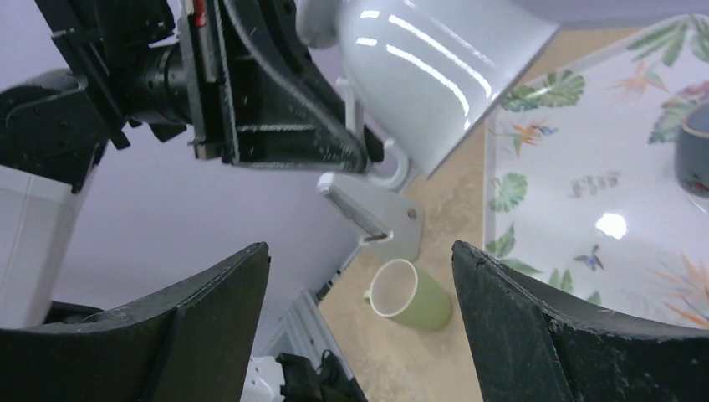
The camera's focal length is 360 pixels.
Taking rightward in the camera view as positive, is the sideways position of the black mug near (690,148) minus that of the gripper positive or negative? Positive
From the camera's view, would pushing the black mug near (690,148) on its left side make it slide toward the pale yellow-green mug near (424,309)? No
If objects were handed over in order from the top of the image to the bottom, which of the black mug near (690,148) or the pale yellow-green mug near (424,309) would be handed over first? The black mug
